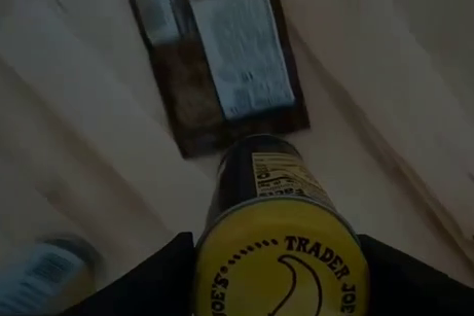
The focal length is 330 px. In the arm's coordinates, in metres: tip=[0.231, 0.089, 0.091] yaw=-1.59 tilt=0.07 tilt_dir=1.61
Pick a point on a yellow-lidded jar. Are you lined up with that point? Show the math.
Yellow-lidded jar: pixel (276, 283)
Going straight down, the gripper lands at: (278, 243)
Offset right in the picture ≈ -0.001 m
Offset up in the picture ≈ 0.003 m
Picture right, in the arm's axes = (cos(yaw), sin(yaw)) = (cos(-1.59), sin(-1.59)) = (-0.019, -1.000)
Picture up, in the arm's axes = (-sin(yaw), cos(yaw)) = (1.000, -0.019)
Move = offset right · picture right + offset up · picture up = -0.001 · (-0.019, -1.000) + 0.003 · (1.000, -0.019) = (0.003, 0.001) m
New position = tip + move = (0.231, 0.089) + (0.003, 0.001) = (0.234, 0.090) m
Distance to move = √(0.003² + 0.001²) = 0.003 m
Lined up (within 0.02 m)? 0.003 < 0.02, so yes
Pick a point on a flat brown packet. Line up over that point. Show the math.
Flat brown packet: pixel (225, 72)
Going straight down, the gripper lands at: (278, 243)
Offset right in the picture ≈ -0.028 m
Offset up in the picture ≈ 0.050 m
Picture right, in the arm's axes = (cos(yaw), sin(yaw)) = (cos(-1.59), sin(-1.59)) = (-0.019, -1.000)
Picture up, in the arm's axes = (-sin(yaw), cos(yaw)) = (1.000, -0.019)
Move = offset right · picture right + offset up · picture up = -0.028 · (-0.019, -1.000) + 0.050 · (1.000, -0.019) = (0.051, 0.027) m
New position = tip + move = (0.231, 0.089) + (0.051, 0.027) = (0.282, 0.116) m
Distance to move = √(0.051² + 0.027²) = 0.058 m
Lined up before moving (within 0.02 m)? 0.058 ≥ 0.02, so no
